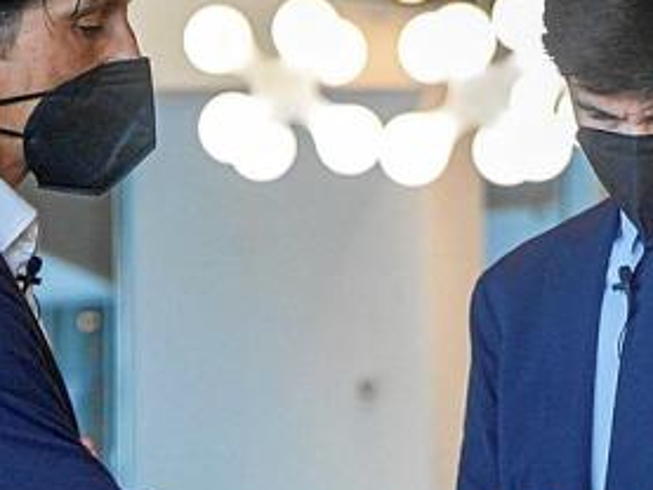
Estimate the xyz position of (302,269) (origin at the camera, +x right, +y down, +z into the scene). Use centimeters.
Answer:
(-11, 11, 1126)

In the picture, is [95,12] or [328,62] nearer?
[95,12]

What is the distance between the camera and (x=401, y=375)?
11.0 meters

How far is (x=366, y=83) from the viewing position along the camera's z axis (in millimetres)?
10488

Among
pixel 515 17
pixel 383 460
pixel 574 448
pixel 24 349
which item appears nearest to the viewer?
pixel 24 349

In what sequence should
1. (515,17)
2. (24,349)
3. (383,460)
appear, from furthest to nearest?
(383,460) → (515,17) → (24,349)

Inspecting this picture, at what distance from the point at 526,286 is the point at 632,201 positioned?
0.17 meters

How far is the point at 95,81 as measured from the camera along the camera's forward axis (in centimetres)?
208

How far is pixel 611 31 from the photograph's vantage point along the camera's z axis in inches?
85.0

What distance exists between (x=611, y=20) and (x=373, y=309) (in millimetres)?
8968

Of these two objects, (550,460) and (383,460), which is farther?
(383,460)

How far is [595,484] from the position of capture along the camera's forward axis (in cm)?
224

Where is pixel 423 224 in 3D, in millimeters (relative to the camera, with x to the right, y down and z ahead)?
(419, -87, 10923)

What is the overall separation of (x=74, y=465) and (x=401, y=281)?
921cm

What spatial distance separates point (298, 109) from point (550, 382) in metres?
5.84

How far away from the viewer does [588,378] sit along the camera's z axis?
225 cm

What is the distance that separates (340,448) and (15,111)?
9.21 m

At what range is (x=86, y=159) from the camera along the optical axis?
6.99ft

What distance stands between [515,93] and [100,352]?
4.61 m

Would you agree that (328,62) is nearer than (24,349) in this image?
No

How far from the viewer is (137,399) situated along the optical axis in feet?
37.5

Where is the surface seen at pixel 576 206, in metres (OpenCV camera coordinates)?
(1.28, -0.20, 12.85)

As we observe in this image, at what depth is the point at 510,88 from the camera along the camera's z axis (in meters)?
7.98
